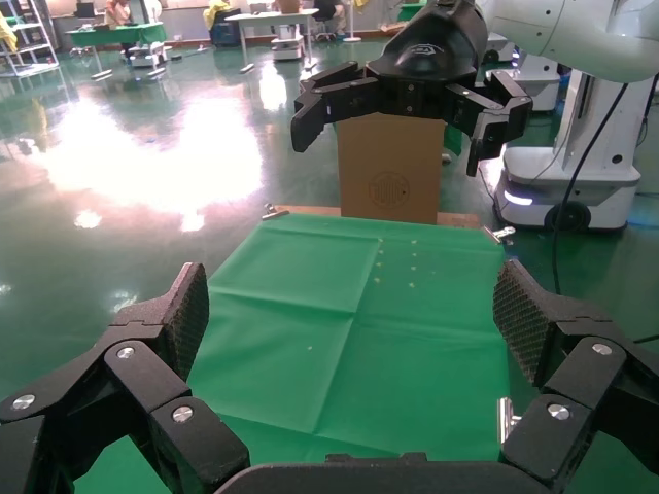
From the lens, point (435,311) is about 85.3 cm away.
The distance from the camera to point (274,247) is 103.5 cm.
Between point (378,257) and point (322,442), the object deeper in the scene is point (378,257).
The distance from point (490,306) to point (435,311) is 11.1 cm.
Given point (490,306) and point (616,174), the farther one from the lens is point (616,174).
